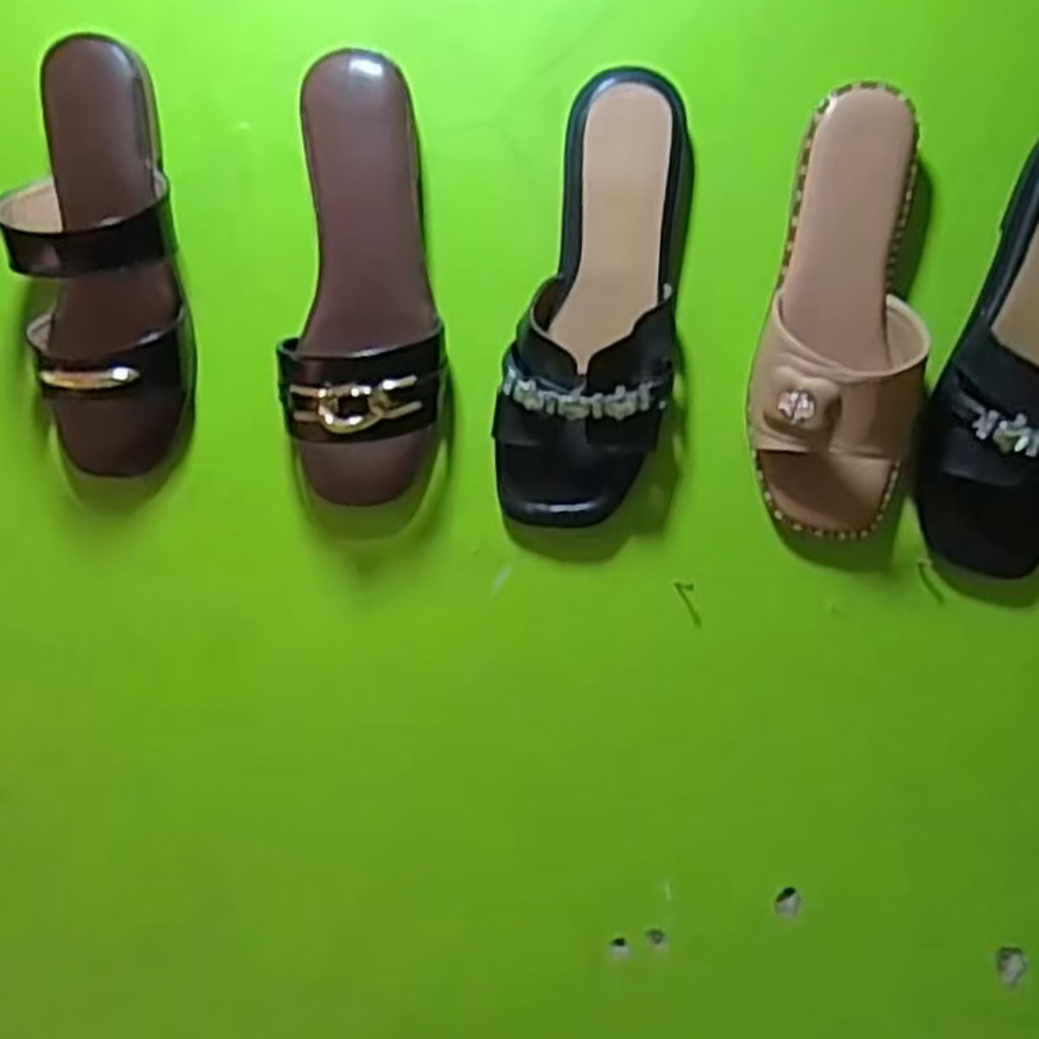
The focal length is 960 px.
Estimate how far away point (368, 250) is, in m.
0.508
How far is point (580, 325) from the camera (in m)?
0.516
